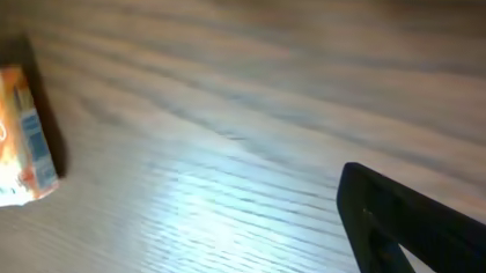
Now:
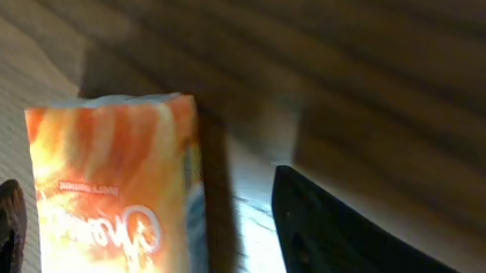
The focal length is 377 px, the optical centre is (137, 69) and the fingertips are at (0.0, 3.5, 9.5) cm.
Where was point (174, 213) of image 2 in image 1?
[10, 120]
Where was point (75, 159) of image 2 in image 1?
out of view
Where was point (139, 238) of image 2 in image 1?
out of view
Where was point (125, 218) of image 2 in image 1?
out of view
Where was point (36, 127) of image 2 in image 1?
out of view
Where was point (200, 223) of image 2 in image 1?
[37, 129]
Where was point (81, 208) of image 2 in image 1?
out of view
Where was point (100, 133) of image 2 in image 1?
out of view
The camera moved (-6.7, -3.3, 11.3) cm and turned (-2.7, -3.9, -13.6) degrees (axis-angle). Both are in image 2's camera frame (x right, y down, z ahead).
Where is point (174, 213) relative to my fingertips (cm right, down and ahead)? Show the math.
Same point in image 1: (10, 120)
Lens distortion: small
Without the rotation = (10, 120) rotated by (2.7, 3.9, 13.6) degrees = (32, 74)
Disparity in x = 32 - 174 = -142 px
Pixels from centre = 32 - 137 = -105 px
Depth = (focal length · move right - pixels from centre · move ahead) / disparity = (377 · (-6.7) - (-105) · 11.3) / (-142) = (-2525.9 - (-1186.5)) / (-142) = -1339.4 / (-142) = 9.4 cm
Right of the camera = (x - centre x) · depth / focal length = (174 - 137) · 9.4 / 377 = 0.9 cm
Down from the camera = (y - centre y) · depth / focal length = (213 - 69) · 9.4 / 377 = 3.6 cm
From the fingertips = (right, down, depth) - fingertips = (0.9, 3.6, 9.4) - (0.0, 3.5, 9.5) = (0.9, 0.1, -0.1) cm
Between the fingers? yes
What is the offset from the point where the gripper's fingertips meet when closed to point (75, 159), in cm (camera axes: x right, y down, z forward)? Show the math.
Same point in image 1: out of view, so can't triangulate
Depth ≈ 10.5 cm
Right of the camera = (x - centre x) · depth / focal length = (75 - 137) · 10.5 / 377 = -1.7 cm
Down from the camera = (y - centre y) · depth / focal length = (159 - 69) · 10.5 / 377 = 2.5 cm
From the fingertips = (right, down, depth) - fingertips = (-1.7, 2.5, 10.5) - (0.0, 3.5, 9.5) = (-1.7, -1.0, 1.0) cm
Between the fingers? maybe
